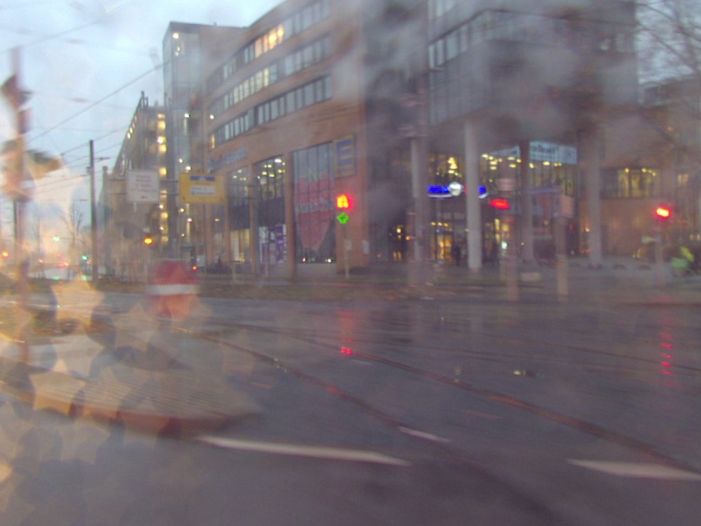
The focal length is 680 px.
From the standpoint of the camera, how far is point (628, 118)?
37464 millimetres

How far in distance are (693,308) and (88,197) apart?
3767cm

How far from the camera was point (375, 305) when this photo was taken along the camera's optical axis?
21950mm

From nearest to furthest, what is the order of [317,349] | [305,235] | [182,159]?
[182,159] < [317,349] < [305,235]

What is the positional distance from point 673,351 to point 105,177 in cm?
4058

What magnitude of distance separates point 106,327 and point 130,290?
76.3ft

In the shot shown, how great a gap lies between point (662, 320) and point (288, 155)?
47.0 metres

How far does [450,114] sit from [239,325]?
40.4 m

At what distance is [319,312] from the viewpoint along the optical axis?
794 inches

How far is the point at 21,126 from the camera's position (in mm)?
9958

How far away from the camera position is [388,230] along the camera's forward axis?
2202 inches

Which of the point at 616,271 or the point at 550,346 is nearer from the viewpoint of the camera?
the point at 550,346

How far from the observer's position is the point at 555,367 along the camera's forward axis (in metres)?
9.50

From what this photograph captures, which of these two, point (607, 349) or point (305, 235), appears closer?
point (607, 349)

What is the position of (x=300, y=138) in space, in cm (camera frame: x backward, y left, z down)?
(-5786, 429, -1027)

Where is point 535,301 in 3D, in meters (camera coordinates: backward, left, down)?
(-20.75, -5.50, 1.12)

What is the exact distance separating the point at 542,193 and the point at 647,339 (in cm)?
1136

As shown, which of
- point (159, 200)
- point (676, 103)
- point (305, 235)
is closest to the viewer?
point (676, 103)

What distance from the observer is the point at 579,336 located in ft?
41.7

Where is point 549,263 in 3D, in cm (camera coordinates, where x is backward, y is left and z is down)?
(-4975, -1420, 0)

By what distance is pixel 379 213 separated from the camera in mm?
54829

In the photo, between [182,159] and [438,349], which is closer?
[182,159]

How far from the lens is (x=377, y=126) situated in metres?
55.0
